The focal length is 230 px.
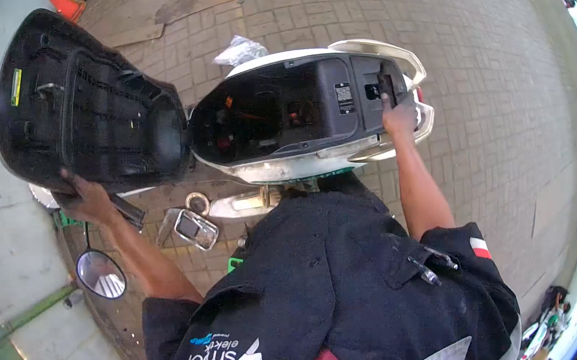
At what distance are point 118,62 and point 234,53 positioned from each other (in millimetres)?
1027

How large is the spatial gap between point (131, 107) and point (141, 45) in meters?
1.530

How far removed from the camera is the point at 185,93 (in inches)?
53.40

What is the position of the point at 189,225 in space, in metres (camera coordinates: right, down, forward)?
(-0.679, 0.321, 1.437)

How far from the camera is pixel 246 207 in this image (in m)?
1.341

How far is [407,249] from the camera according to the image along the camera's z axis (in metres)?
0.230

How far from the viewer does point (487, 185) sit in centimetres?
139.3

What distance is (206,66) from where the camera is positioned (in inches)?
52.79

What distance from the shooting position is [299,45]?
128.6cm

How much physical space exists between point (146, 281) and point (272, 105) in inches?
25.73

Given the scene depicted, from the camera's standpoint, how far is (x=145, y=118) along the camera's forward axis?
51.3cm

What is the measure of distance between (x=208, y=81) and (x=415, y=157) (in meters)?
1.382

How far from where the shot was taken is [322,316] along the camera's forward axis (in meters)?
0.174

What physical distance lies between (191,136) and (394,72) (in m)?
0.734

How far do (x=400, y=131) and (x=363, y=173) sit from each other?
94.4 cm

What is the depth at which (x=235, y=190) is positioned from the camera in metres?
1.369

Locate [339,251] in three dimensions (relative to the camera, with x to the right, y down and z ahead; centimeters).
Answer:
(6.2, 8.6, 25.8)

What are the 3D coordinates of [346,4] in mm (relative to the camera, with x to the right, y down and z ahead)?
(443, -1273, 1241)
